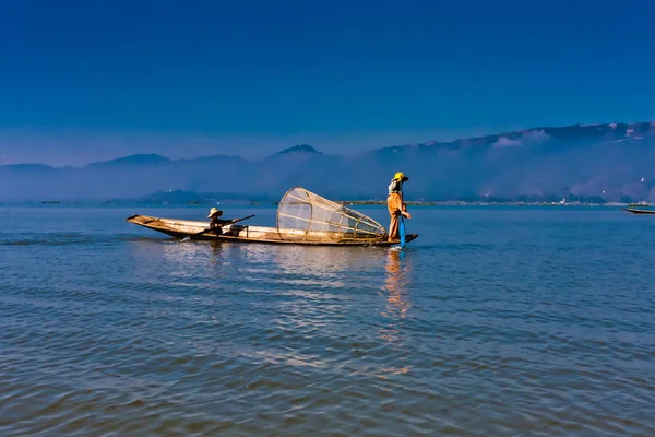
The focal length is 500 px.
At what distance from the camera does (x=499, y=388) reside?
8.43 m

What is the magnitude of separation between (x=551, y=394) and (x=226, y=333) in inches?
277

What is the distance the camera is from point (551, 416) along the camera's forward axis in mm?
7371

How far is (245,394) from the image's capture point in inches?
320

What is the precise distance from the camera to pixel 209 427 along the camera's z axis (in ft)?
23.0

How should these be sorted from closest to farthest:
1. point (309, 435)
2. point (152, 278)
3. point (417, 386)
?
point (309, 435), point (417, 386), point (152, 278)

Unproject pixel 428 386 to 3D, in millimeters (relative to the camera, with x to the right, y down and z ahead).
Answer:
(1705, 2829, 8508)

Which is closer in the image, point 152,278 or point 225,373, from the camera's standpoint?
point 225,373

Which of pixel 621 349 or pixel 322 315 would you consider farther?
pixel 322 315

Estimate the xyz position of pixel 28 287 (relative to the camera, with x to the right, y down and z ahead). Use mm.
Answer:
(-10499, 2438, 17719)

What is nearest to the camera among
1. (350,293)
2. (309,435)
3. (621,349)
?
(309,435)

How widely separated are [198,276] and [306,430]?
48.3ft

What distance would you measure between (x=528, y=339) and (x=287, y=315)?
19.9 feet

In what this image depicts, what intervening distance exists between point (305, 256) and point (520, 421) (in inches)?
836

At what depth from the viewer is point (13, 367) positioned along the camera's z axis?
936 centimetres

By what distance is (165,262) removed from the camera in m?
25.5

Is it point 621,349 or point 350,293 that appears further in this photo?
point 350,293

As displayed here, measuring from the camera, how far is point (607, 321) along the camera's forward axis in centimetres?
1306

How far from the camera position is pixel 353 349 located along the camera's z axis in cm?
1061

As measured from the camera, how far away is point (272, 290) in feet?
58.2

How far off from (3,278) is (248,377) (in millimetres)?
16171

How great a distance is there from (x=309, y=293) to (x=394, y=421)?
9960 millimetres

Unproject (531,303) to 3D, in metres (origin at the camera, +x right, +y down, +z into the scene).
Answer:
(6.31, 2.62, 15.62)
